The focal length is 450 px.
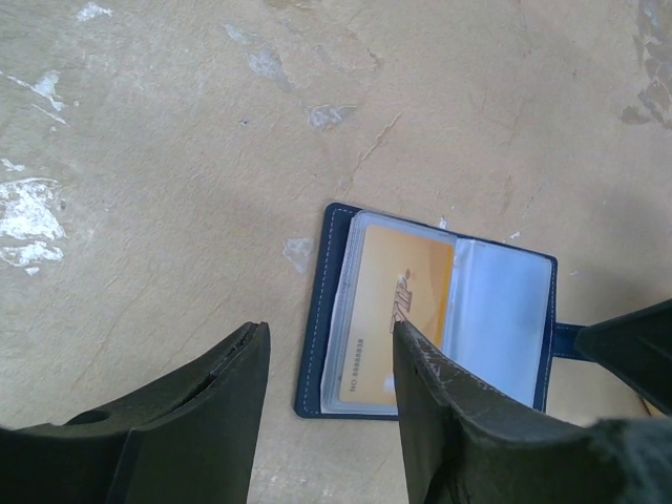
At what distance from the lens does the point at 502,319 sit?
251 millimetres

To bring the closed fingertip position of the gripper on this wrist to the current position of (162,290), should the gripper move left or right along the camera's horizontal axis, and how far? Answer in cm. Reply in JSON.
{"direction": "left", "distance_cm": 7.2}

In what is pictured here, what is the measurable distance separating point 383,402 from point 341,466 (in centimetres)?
3.8

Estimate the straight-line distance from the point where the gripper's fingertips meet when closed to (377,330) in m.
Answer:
0.075

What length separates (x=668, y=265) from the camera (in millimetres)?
329

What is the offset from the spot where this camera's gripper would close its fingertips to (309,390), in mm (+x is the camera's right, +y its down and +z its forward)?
(-10, 38, 62)

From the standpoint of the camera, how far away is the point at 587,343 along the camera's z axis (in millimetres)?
243

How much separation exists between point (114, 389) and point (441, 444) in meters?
0.158

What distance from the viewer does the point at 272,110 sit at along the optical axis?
0.714 feet

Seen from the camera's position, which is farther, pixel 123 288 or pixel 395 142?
pixel 395 142

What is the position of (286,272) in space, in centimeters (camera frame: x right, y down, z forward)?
(-2.3, 1.0, 21.5)

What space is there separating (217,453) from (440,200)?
19.4 cm

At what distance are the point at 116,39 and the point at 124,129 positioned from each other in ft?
0.126

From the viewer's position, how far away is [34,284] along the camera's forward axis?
0.177 meters

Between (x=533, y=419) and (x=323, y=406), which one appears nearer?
(x=533, y=419)

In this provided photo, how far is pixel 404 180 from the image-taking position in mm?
244

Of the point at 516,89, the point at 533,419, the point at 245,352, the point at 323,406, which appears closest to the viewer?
the point at 533,419

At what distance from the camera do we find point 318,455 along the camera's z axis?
216 mm

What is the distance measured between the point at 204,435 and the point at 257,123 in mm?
163

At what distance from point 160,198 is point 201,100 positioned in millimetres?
49

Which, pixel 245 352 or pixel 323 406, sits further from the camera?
pixel 323 406

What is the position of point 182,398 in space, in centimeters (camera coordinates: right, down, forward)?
(-2.8, 2.7, 8.3)

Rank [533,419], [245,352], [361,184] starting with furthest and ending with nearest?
[361,184] > [245,352] > [533,419]

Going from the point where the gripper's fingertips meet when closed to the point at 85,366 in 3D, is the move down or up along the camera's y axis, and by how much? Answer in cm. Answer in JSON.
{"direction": "down", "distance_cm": 1.9}

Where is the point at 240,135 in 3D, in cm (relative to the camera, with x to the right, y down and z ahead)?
(-4.4, -5.4, 21.1)

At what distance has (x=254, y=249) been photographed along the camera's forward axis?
0.690 feet

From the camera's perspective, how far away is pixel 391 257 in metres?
0.226
